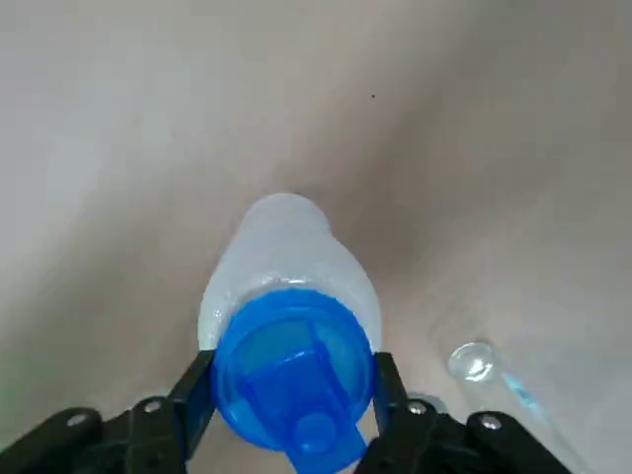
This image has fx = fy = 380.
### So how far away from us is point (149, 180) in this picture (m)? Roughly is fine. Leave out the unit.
0.41

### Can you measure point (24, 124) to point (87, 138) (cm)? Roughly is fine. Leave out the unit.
7

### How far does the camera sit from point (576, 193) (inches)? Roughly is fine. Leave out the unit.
16

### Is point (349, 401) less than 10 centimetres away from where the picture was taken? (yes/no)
No

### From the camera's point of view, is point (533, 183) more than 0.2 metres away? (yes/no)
Yes

